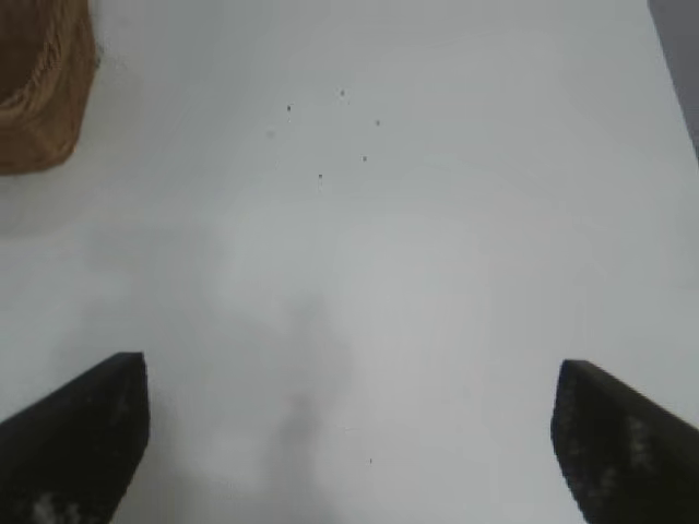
Input: Estimate, in the real 3D scene, the distance from the spot at <391, 324> to the spot at <321, 163>.
Output: 0.14 m
Input: Tell me how far into the scene the spot at <632, 318> sits, measured from the camera.
Output: 0.35 m
Input: Report the depth value at the spot at <172, 238>.
Output: 0.40 m
Input: distance camera the spot at <455, 94>
Output: 0.45 m
Input: How far apart are the spot at <103, 102> and the spot at <455, 94> in real space, point to point?
Output: 0.29 m
